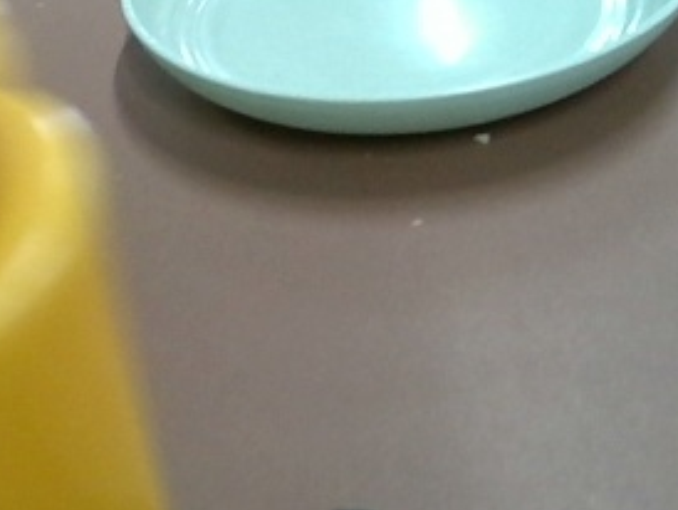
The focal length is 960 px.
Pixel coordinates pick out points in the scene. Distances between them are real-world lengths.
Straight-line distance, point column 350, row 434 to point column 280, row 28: 17.5cm.
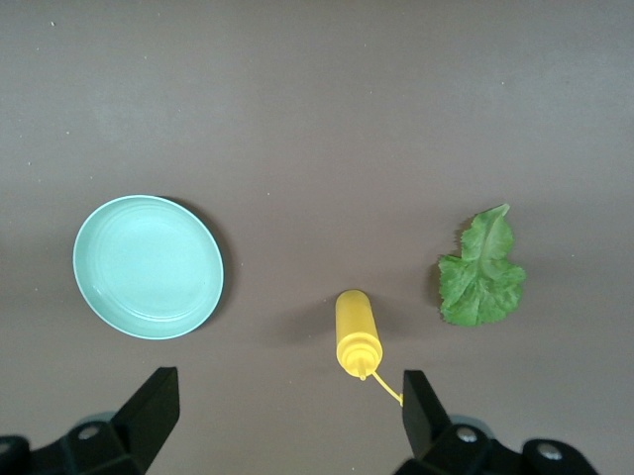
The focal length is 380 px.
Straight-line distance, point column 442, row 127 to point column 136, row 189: 40.0cm.
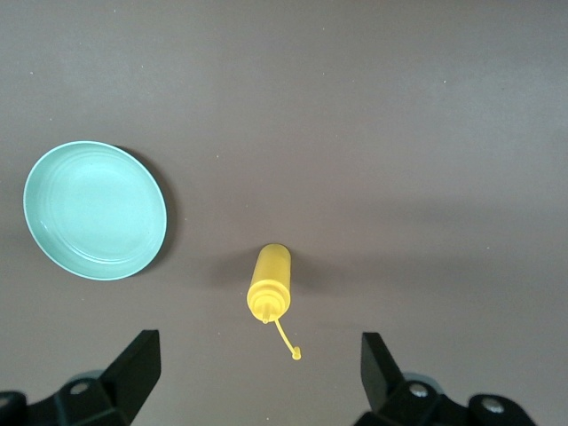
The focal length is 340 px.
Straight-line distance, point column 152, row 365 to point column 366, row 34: 44.3cm.
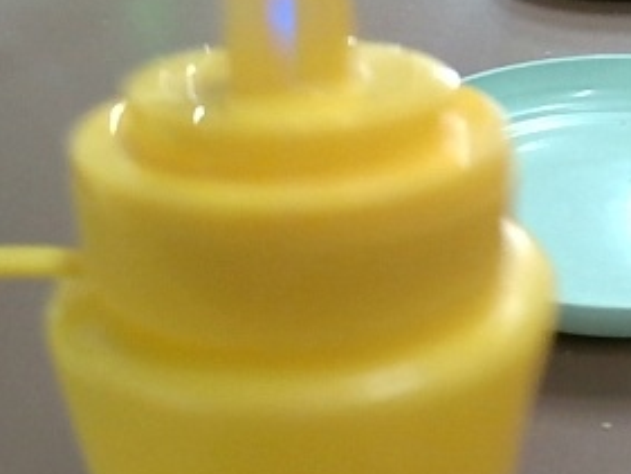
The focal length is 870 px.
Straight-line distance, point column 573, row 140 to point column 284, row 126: 33.7cm.
